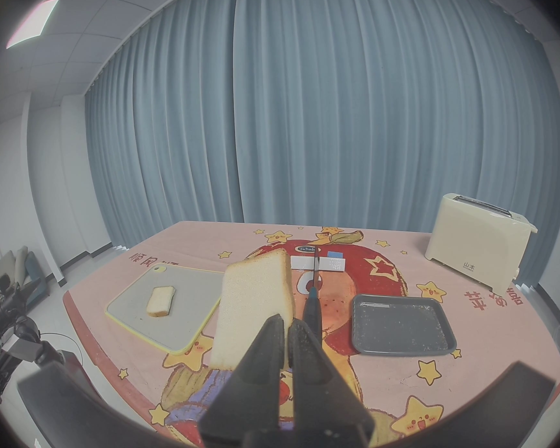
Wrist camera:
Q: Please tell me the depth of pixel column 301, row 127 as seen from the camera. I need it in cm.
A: Around 89.4 cm
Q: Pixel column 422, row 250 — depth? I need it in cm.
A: Around 36.2 cm
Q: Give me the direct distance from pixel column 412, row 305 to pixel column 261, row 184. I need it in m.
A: Around 1.036 m
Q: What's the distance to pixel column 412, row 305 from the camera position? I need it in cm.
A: Around 21.4 cm
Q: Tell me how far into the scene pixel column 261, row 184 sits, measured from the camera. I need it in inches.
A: Around 43.6 in
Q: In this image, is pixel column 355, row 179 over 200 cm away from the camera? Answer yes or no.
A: No
